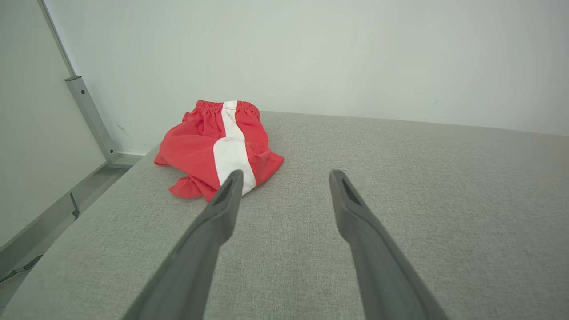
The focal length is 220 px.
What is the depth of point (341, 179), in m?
0.094
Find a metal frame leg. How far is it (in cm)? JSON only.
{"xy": [89, 115], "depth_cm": 67.7}
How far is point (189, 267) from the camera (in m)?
0.061
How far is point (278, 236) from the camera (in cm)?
21.7
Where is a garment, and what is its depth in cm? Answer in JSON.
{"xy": [191, 142], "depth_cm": 27.9}
